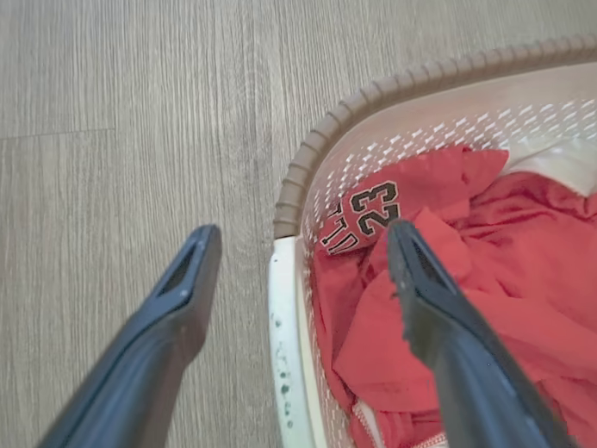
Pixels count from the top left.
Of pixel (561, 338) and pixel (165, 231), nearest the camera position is pixel (561, 338).
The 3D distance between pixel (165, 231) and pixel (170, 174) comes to 1.7 inches.
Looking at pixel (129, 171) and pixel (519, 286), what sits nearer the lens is pixel (519, 286).
